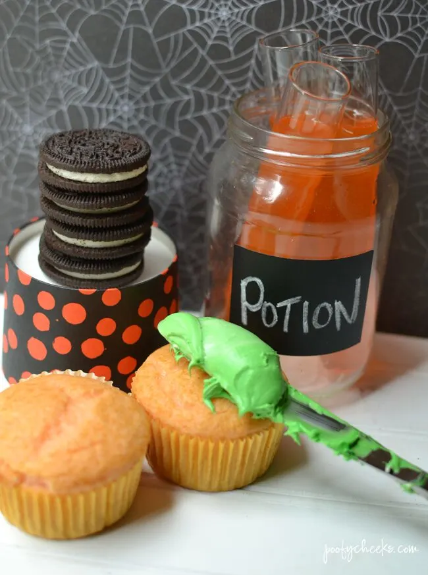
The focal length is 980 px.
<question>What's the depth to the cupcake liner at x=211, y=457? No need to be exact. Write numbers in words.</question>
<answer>four hundred twelve millimetres</answer>
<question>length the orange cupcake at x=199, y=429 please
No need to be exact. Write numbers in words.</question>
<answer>sixty-eight millimetres</answer>
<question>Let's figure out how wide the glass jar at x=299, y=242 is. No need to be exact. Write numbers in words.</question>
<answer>eighty-four millimetres</answer>
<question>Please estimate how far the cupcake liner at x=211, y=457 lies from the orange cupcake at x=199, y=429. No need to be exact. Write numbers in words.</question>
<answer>fourteen millimetres</answer>
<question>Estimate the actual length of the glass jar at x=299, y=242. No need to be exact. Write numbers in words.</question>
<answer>one hundred forty-four millimetres</answer>
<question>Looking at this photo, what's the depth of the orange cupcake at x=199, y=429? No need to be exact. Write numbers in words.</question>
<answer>four hundred eight millimetres</answer>
